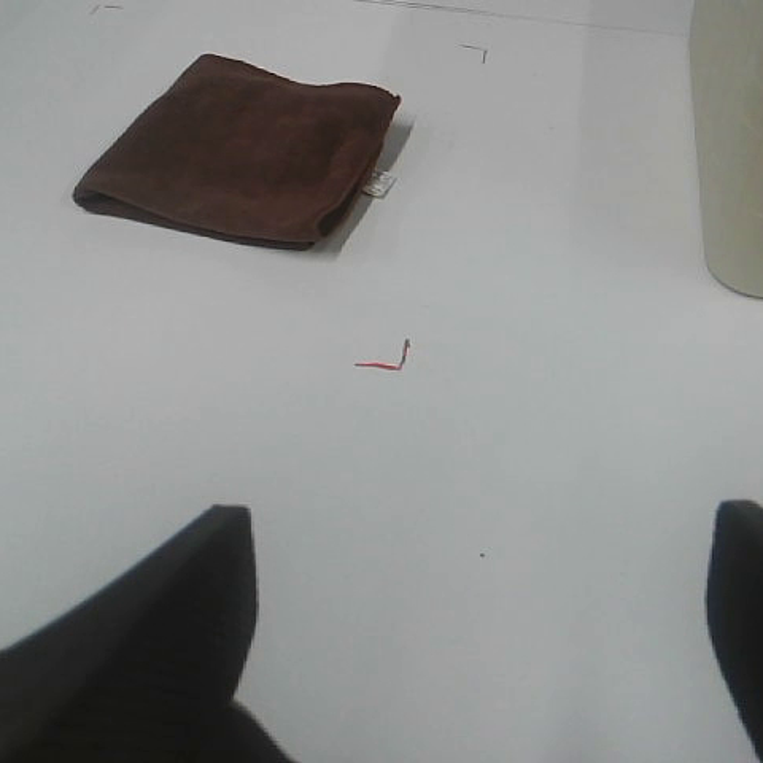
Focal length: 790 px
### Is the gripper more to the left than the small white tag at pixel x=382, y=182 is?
No

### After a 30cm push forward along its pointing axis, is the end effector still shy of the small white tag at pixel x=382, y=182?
Yes

